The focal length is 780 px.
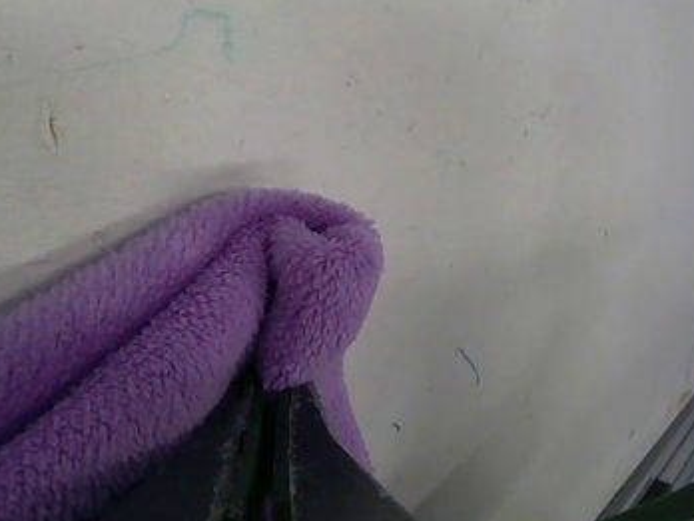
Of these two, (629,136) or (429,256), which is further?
(629,136)

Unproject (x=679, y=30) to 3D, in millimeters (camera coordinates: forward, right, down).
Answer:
(401, 170, -118)

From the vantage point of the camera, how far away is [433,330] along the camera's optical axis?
226 millimetres

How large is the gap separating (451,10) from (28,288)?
137 millimetres

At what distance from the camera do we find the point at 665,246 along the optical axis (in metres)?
0.456

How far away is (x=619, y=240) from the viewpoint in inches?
14.66

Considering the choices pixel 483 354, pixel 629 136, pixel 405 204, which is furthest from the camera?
pixel 629 136

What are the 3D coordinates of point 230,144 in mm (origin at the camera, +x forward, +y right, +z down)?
(144, -22, -21)

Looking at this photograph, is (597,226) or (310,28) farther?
(597,226)

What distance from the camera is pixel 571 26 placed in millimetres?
277

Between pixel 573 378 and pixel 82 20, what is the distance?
28.9cm

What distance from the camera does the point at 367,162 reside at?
183 millimetres

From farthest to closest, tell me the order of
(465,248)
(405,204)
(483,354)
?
(483,354) → (465,248) → (405,204)

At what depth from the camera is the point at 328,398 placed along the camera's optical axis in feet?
0.435

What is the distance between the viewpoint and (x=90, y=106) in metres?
0.117

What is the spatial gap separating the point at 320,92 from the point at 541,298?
6.42 inches

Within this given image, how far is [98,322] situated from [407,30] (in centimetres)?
11.1

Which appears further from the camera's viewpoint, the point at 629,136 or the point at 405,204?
the point at 629,136

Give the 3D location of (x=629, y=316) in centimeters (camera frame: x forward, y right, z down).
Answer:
(41.5, 14.9, 3.0)

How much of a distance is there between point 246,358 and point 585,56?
0.218m

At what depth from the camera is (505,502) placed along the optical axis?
0.991 ft

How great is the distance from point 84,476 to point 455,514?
0.606 ft

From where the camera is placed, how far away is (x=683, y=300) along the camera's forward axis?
528mm
